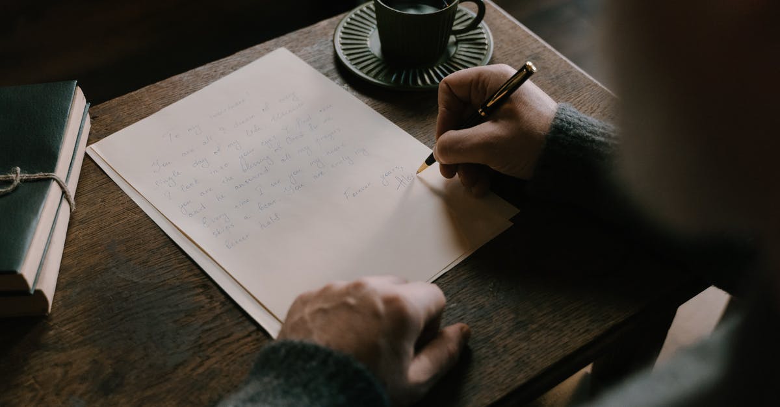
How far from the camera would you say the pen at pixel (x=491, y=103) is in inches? 24.6 in
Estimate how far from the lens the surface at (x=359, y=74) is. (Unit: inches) 28.5 in
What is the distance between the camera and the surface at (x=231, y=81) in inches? 28.6 in
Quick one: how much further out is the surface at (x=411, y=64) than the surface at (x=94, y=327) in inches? 6.9 in
